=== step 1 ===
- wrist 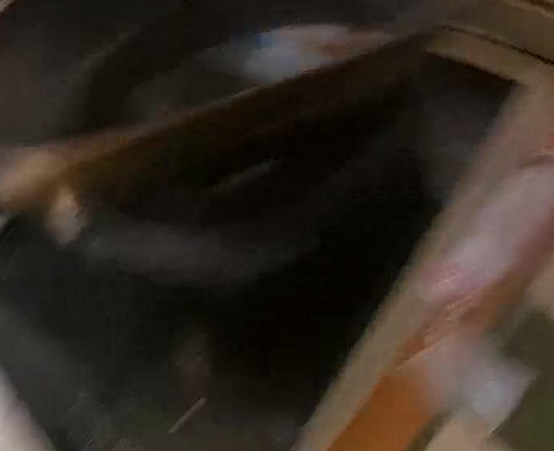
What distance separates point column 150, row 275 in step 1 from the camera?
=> 0.304 m
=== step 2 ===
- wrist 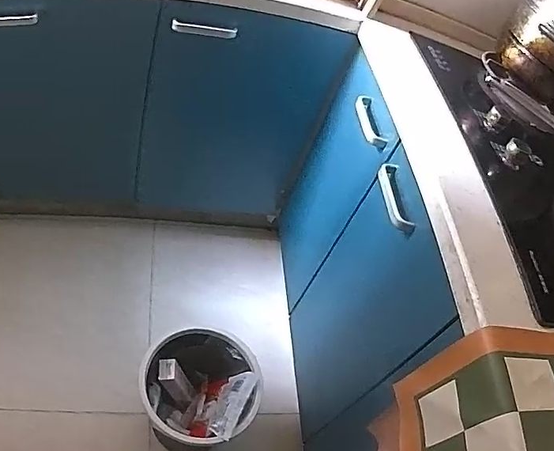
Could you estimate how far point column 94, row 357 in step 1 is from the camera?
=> 0.273 m
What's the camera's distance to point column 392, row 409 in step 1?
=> 0.218 m
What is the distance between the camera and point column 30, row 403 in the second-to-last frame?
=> 0.266 m
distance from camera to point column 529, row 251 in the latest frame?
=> 0.652 m
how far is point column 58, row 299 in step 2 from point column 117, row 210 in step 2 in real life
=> 0.320 m
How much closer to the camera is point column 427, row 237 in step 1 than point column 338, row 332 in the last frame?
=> 0.662 m
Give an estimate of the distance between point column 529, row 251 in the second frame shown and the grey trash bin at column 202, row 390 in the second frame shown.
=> 0.729 m
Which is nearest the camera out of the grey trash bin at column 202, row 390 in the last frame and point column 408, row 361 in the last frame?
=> point column 408, row 361 in the last frame
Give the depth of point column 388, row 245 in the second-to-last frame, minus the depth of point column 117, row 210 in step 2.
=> -1.061 m
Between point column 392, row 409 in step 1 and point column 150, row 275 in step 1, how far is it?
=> 0.174 m
